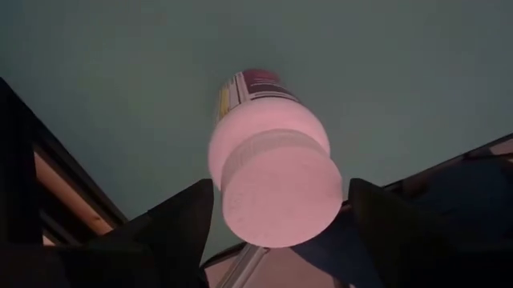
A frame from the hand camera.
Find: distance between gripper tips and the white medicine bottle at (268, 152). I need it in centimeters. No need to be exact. 2 centimetres.
